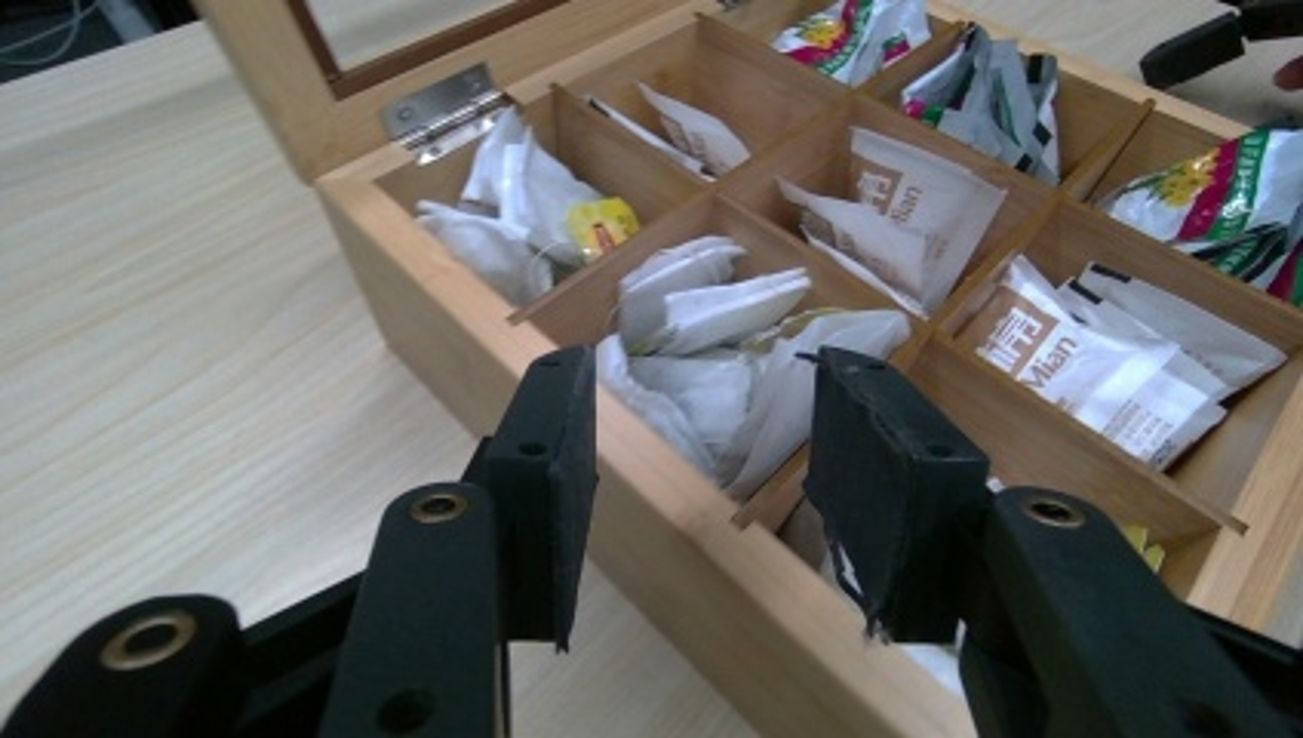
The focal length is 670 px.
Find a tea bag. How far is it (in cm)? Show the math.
Position in the image: (487, 241)
Endpoints: (469, 262), (504, 223)
Size in pixels = √((504 - 469)² + (262 - 223)²) = 52 px
Real size ≈ 1.4 cm
Distance from the camera = focal length · real size / size in pixels = 670 · 1.4 / 52 = 18.0 cm
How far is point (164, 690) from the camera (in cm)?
4.9
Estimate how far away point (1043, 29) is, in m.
0.393
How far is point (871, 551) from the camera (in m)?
0.082
